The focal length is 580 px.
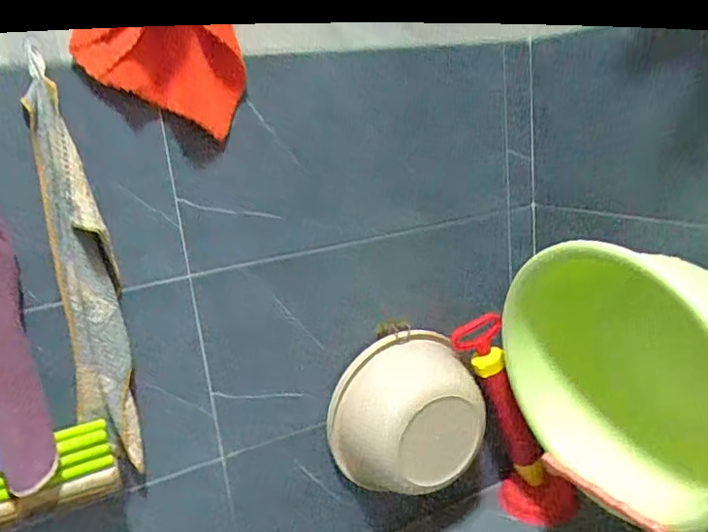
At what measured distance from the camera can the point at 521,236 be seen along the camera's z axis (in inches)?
46.60

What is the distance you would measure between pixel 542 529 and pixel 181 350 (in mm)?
705

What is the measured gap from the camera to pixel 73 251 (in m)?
0.716

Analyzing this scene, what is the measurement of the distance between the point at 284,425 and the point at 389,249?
1.168ft

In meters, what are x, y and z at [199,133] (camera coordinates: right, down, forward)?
(-0.205, -0.176, 0.763)

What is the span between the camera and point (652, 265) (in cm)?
79.7

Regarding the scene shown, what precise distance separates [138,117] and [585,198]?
766 millimetres

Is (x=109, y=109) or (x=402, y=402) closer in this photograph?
(x=109, y=109)

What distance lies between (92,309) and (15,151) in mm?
210

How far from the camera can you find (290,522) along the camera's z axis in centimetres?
98.4

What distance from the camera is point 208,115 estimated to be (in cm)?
75.9

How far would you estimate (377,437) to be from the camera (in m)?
0.943

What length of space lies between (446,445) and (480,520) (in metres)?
0.247

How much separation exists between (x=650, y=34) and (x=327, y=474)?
797 millimetres

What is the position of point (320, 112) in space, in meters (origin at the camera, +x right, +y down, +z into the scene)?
(-0.051, -0.233, 0.873)

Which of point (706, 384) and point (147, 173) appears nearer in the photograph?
point (147, 173)

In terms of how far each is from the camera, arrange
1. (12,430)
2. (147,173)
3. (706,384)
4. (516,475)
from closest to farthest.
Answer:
(12,430) < (147,173) < (706,384) < (516,475)

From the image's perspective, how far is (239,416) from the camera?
35.40 inches

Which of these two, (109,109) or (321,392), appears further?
(321,392)

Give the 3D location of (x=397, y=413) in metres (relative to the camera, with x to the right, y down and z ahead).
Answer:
(0.071, 0.243, 0.950)

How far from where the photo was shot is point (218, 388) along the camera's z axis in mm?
878

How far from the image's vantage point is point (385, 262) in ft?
3.618

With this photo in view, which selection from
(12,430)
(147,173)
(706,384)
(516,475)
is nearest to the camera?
(12,430)
